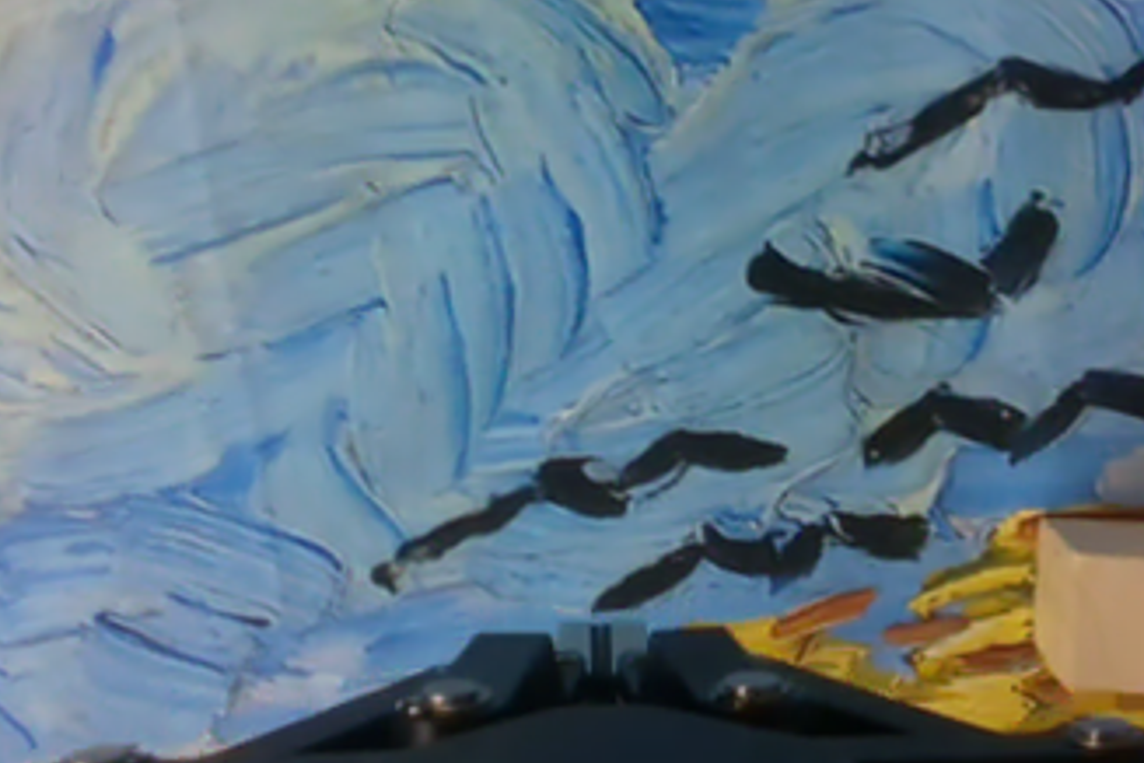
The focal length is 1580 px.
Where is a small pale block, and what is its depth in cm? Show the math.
Pixel: (1128, 579)
Opposite edges: (1118, 690), (1130, 523)
Apparent span = √((1130 - 1118)² + (690 - 523)²) = 167 px
True span ≈ 3.6 cm
Depth = focal length × true span / apparent span = 1580 × 3.6 / 167 = 34.1 cm
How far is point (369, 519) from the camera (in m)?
0.373
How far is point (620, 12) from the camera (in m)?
0.363
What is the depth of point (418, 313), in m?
0.369
